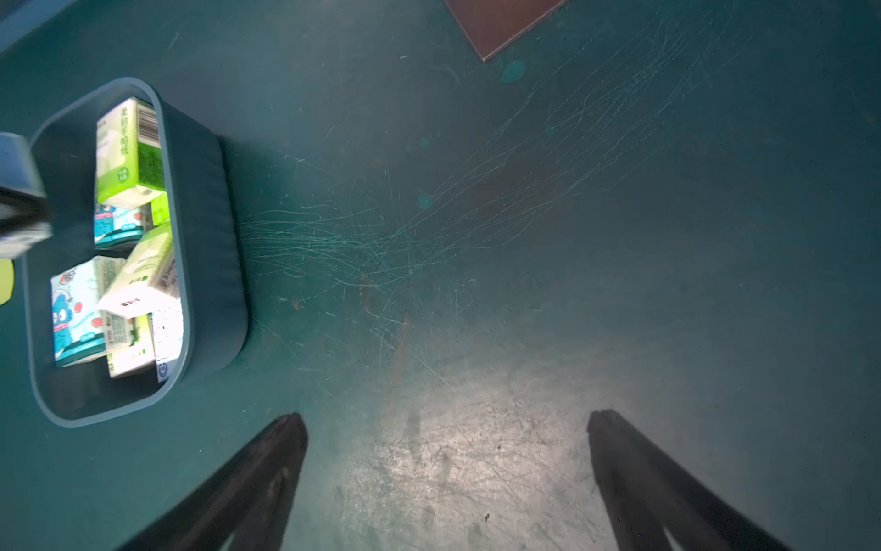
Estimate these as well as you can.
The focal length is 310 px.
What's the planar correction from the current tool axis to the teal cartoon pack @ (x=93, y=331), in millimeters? Move the gripper 282 millimeters to the left and 70 millimeters down.
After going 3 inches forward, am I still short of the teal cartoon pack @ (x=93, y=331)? Yes
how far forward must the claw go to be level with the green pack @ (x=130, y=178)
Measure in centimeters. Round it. Roughly 19 centimeters ahead of the tips.
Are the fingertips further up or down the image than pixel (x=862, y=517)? The fingertips are further up in the image.
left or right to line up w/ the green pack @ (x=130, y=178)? I'd say left.
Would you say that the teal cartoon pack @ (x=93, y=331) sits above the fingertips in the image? Yes.
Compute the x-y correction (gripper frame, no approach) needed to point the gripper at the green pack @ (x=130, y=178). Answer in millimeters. The in-plane displacement from the gripper axis to the green pack @ (x=130, y=178) amounts to 255 millimeters to the left and 32 millimeters up.
